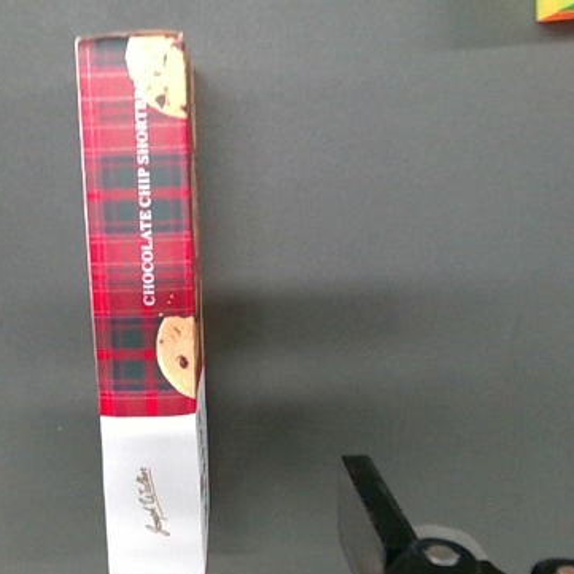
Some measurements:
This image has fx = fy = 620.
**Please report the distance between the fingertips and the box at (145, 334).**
75 mm

